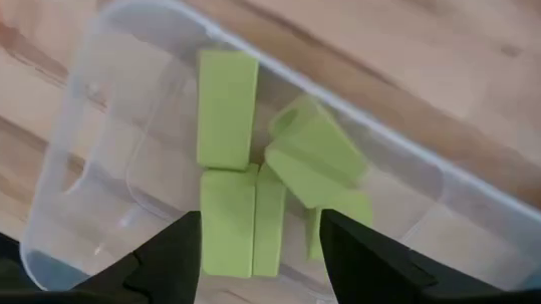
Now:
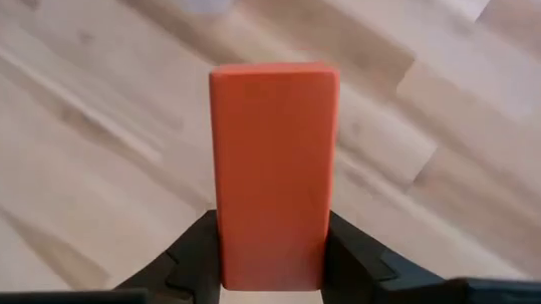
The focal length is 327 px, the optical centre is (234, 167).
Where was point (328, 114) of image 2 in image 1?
moved
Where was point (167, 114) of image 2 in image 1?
out of view
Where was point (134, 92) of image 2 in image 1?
out of view
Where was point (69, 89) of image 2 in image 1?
out of view
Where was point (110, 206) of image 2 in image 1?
out of view
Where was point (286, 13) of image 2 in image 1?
out of view
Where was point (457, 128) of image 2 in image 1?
out of view
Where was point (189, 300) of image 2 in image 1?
on the gripper
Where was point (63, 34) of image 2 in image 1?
out of view
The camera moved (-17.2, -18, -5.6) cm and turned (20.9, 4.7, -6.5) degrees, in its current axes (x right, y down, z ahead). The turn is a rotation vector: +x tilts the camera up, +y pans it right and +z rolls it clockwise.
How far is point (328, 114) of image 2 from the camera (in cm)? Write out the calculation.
Same point in image 1: it moved, so can't triangulate
Depth: about 7.3 cm
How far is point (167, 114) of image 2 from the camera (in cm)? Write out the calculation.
Same point in image 1: out of view, so can't triangulate
Depth: about 25.3 cm
